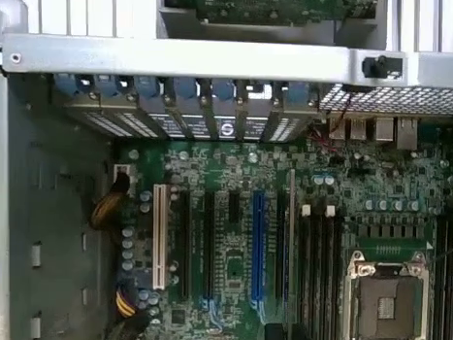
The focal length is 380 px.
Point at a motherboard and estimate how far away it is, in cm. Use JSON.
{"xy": [210, 221], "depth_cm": 32.0}
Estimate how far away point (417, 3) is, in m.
0.355
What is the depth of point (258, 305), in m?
0.319
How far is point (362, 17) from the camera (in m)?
0.312
